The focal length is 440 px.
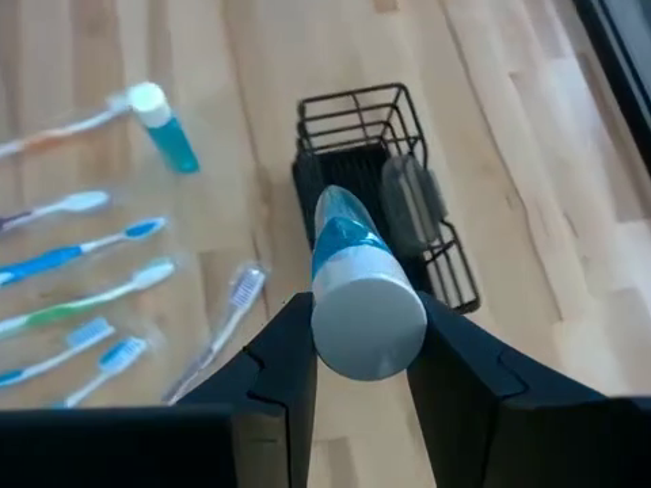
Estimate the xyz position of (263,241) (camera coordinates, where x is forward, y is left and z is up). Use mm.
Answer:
(353, 49, 2)

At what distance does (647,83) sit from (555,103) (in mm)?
88

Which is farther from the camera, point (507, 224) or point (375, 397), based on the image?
point (507, 224)

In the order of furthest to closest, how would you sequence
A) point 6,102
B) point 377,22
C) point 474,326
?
1. point 377,22
2. point 6,102
3. point 474,326

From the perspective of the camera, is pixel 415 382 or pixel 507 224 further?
pixel 507 224

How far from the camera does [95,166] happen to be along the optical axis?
35.9cm

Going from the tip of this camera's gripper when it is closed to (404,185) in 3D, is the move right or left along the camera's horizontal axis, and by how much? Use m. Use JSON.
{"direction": "right", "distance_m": 0.040}

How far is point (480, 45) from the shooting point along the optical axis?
1.377ft

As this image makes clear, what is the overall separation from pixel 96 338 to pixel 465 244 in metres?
0.30

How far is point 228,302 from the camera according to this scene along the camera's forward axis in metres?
0.34

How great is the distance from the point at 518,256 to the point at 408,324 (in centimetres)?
31.5

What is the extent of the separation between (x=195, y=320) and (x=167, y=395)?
56mm

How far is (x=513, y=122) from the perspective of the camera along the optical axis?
39.9 cm

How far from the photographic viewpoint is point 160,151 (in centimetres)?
33.4

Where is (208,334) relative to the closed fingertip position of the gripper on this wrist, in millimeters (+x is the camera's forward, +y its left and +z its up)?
(222, 98, -50)

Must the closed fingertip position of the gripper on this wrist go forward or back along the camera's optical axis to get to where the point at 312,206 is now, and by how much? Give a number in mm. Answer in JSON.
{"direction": "forward", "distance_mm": 240}

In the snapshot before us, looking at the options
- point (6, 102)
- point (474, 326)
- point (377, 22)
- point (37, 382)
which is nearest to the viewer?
point (474, 326)

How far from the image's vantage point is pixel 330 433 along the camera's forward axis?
0.32 meters

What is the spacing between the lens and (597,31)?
1.396 feet

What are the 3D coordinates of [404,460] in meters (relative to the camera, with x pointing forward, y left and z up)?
(0.318, -0.058, -0.156)

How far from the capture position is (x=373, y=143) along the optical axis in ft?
1.26

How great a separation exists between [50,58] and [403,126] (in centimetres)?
31.4

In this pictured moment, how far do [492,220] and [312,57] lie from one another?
21.8 cm

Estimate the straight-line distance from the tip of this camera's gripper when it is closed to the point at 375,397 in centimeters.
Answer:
24.0

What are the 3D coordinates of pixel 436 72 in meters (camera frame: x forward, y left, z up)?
(0.408, -0.104, 0.160)

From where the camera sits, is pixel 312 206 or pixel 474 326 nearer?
pixel 474 326

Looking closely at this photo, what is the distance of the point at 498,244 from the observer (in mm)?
368
